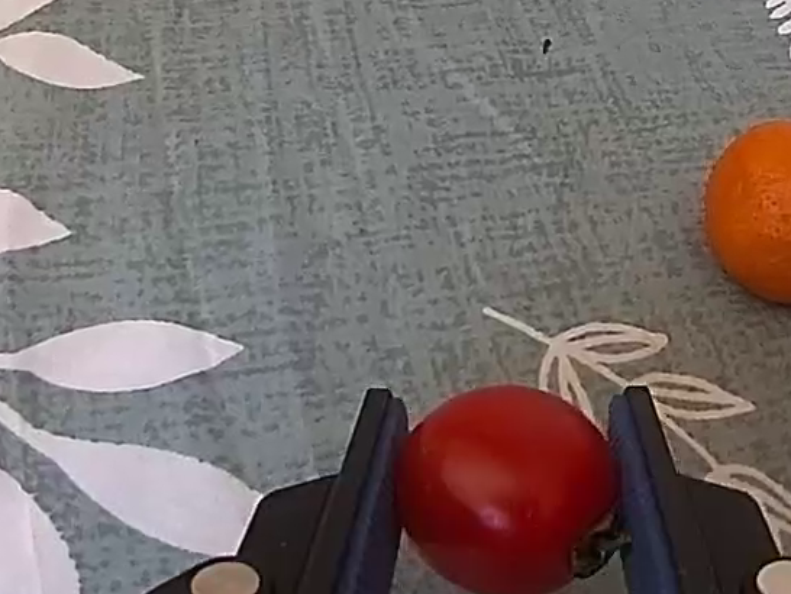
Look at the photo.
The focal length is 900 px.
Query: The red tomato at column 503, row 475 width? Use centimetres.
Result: Close to 2.6 cm.
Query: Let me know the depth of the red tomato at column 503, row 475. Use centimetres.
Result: Looks like 10.4 cm.
